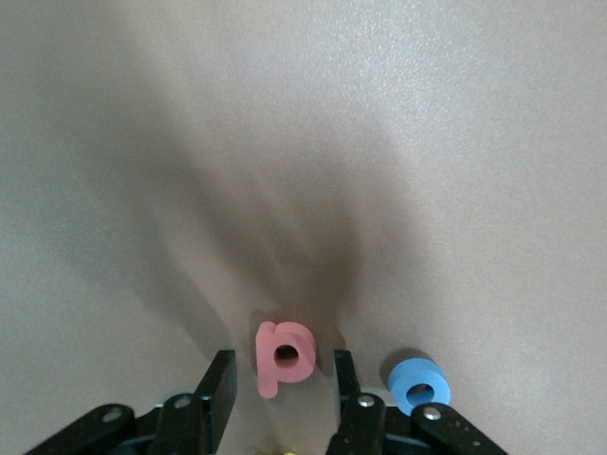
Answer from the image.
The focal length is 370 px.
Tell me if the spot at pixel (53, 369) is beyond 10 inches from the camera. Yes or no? No.
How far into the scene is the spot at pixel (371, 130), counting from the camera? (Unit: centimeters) 13 centimeters.
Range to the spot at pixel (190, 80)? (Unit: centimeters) 13 centimeters.
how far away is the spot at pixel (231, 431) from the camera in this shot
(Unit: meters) 0.17 meters.
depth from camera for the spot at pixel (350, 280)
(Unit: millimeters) 148 millimeters.
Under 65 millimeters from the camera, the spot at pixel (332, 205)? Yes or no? No.
